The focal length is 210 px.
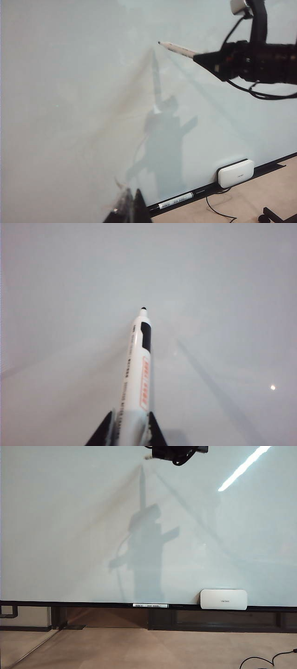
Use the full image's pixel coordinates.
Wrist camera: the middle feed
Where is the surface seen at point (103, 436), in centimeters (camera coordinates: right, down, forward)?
(-1.8, 3.8, 7.9)

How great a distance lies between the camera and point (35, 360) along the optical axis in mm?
291

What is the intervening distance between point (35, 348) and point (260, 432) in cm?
27.8

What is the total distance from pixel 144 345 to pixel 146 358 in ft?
0.036

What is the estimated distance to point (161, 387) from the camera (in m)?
0.215

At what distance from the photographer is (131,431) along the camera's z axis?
90mm

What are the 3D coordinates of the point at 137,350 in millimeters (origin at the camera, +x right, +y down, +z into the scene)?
(-8, 11, 133)

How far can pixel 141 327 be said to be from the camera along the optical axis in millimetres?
154

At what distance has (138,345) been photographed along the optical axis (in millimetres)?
137

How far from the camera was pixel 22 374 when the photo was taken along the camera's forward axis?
12.15 inches

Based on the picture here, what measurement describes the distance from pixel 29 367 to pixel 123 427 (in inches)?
10.29

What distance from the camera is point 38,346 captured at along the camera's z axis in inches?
11.09

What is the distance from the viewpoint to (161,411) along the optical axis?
0.734 ft
